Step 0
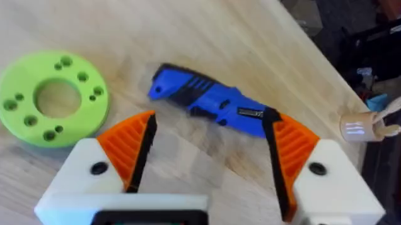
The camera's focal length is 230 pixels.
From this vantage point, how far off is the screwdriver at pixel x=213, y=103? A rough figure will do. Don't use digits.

eleven inches

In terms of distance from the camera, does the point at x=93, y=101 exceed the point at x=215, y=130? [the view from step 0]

nope

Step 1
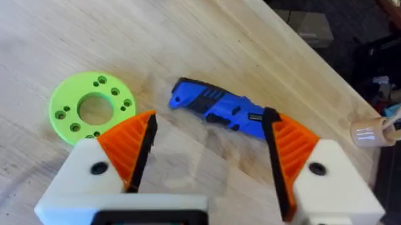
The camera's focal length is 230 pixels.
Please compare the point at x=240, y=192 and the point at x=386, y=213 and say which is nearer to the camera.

the point at x=240, y=192

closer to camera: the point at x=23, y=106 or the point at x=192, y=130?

the point at x=23, y=106

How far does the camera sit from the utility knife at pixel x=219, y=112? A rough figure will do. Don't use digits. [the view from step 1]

twelve inches

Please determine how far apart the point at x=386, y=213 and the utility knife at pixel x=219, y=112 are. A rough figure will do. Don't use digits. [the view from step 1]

sixteen inches

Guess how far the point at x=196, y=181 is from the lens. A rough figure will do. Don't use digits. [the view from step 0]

twelve inches

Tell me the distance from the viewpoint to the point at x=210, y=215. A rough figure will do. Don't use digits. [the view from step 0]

twelve inches

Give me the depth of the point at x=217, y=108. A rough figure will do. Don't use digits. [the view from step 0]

eleven inches

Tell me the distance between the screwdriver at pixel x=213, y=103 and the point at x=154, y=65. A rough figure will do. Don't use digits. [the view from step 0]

three inches

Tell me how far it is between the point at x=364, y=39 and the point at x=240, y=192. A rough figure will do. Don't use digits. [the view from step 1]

ninety-three inches

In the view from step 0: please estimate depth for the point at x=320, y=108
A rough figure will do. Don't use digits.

seventeen inches

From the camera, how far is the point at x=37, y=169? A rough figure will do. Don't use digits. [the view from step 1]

nine inches

